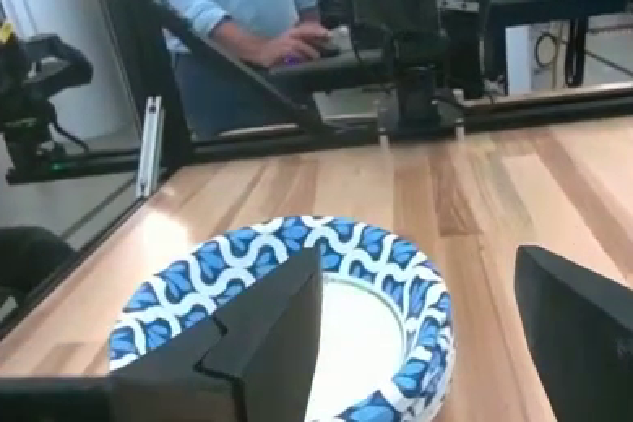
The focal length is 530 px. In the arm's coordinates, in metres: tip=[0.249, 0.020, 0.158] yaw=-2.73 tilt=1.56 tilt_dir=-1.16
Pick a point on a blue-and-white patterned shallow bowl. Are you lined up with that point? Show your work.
Blue-and-white patterned shallow bowl: at (372, 260)
Where the gripper would land, going straight down: below the image
Offset right in the image: about -0.018 m
Offset up in the image: about 0.218 m
Image right, in the arm's axes = (cos(yaw), sin(yaw)) = (cos(-2.73), sin(-2.73)) = (-0.916, -0.400)
Image up, in the arm's axes = (-sin(yaw), cos(yaw)) = (0.400, -0.916)
Move = offset right * image right + offset up * image up = -0.018 * (-0.916, -0.400) + 0.218 * (0.400, -0.916) = (0.104, -0.192) m
Target = tip + move = (0.249, 0.020) + (0.104, -0.192) = (0.353, -0.172) m
Length of the move = sqrt(0.104^2 + (-0.192)^2) = 0.218 m
Lined up (within 0.02 m)? 0.218 >= 0.02, so no
